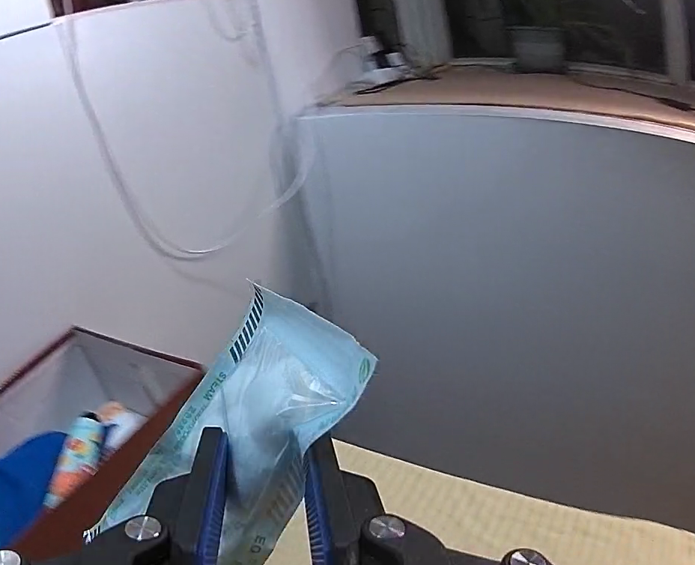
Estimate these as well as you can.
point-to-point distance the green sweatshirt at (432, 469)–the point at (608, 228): not in the image
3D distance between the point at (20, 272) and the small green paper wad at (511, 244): not visible
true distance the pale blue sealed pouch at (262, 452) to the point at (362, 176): 569 millimeters
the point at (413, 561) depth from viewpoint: 68 millimeters
